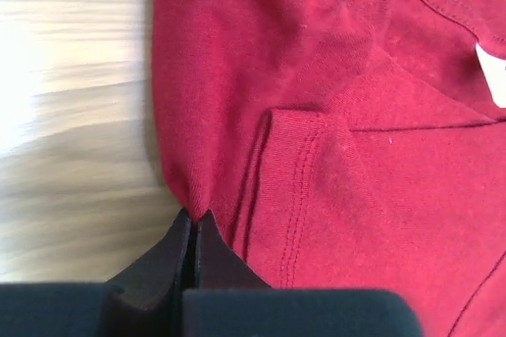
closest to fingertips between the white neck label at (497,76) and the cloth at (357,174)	The cloth
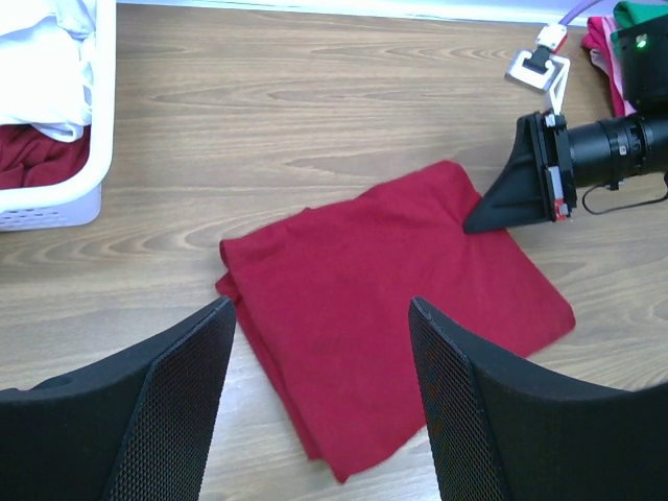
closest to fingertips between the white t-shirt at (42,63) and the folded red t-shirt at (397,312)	The folded red t-shirt
